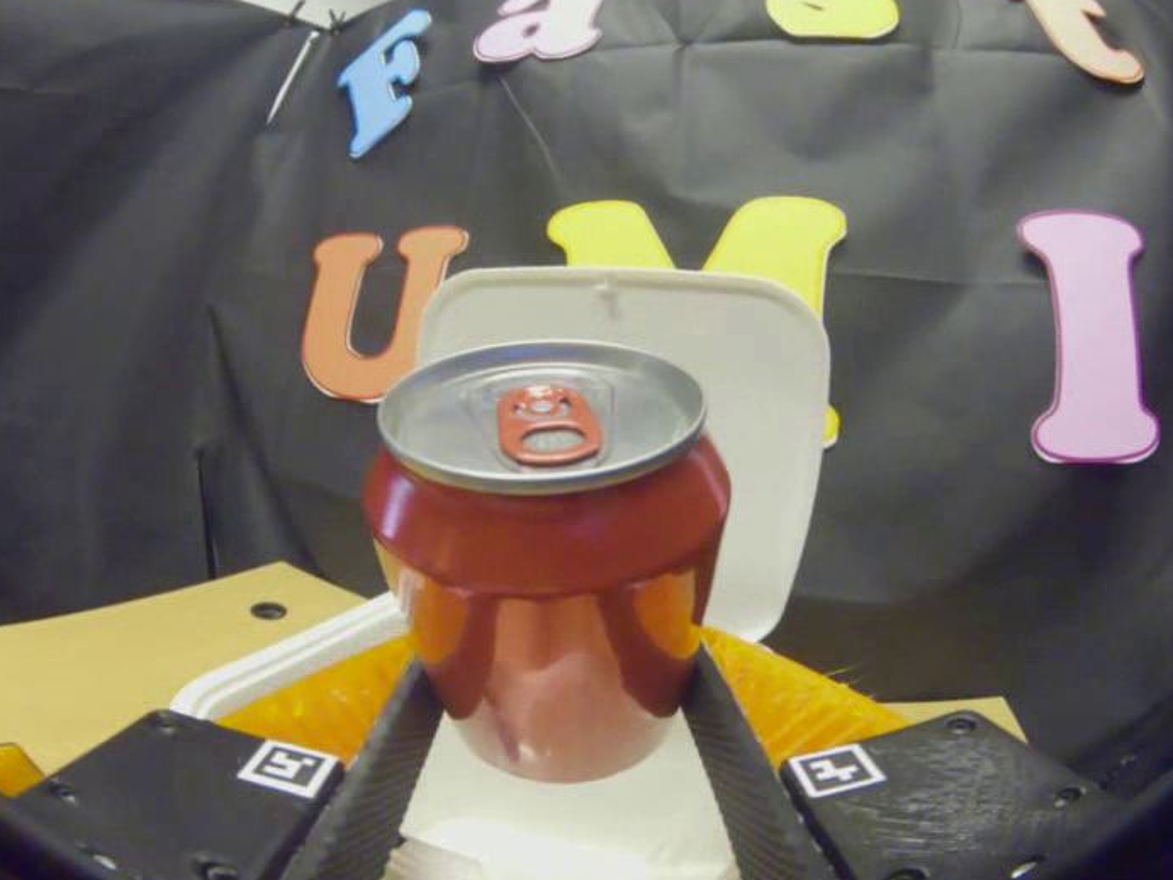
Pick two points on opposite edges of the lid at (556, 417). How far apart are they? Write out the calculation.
Actual size ≈ 5.5 cm
Endpoints: (377, 417), (703, 417)
Size in pixels = 703 − 377 = 326 px
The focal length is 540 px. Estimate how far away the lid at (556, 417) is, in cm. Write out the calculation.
Depth = focal length × actual size ÷ size in pixels = 540 × 5.5 ÷ 326 = 9.1 cm
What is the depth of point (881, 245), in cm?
47.7
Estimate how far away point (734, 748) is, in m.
0.079
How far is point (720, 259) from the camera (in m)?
0.561
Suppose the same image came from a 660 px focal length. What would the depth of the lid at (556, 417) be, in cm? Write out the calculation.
Depth = focal length × actual size ÷ size in pixels = 660 × 5.5 ÷ 326 = 11.1 cm
